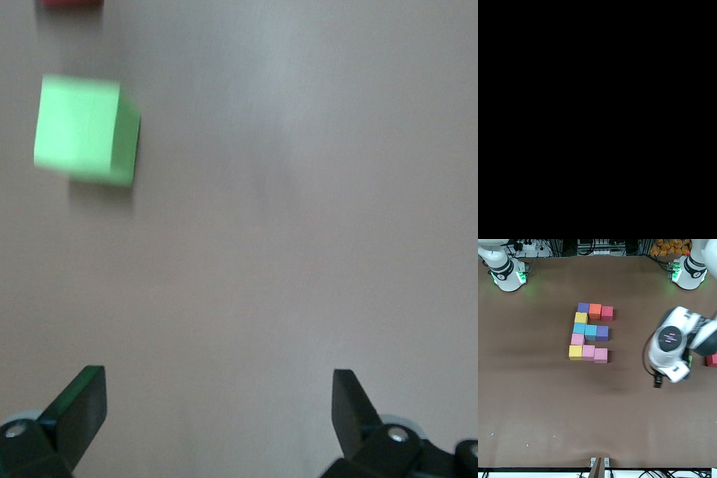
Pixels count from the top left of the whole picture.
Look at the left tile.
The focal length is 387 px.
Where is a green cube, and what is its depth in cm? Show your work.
Pixel: (86, 131)
Edges: (37, 125), (139, 137)
Apparent span = √((139 − 37)² + (137 − 125)²) = 103 px
True span ≈ 7.9 cm
Distance from the camera = focal length × true span ÷ apparent span = 387 × 7.9 ÷ 103 = 29.7 cm
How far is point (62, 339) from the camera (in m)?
0.349
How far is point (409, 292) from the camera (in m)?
0.333
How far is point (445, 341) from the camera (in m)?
0.332
